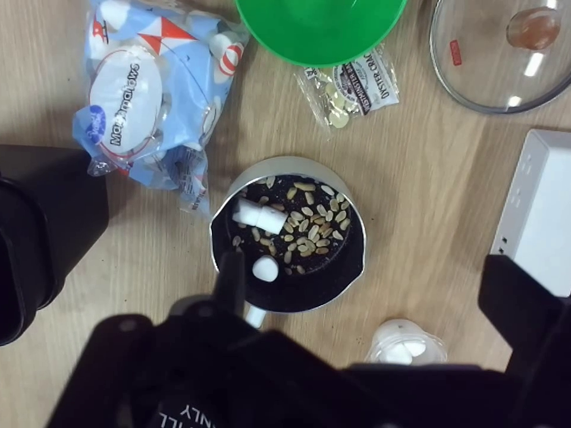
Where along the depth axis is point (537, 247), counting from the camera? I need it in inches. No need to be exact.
19
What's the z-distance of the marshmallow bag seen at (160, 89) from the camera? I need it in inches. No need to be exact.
16
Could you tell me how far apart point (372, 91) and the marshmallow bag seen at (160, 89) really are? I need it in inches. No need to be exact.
8
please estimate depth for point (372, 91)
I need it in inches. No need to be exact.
18
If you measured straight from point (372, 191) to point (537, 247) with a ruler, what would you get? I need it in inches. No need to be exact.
7
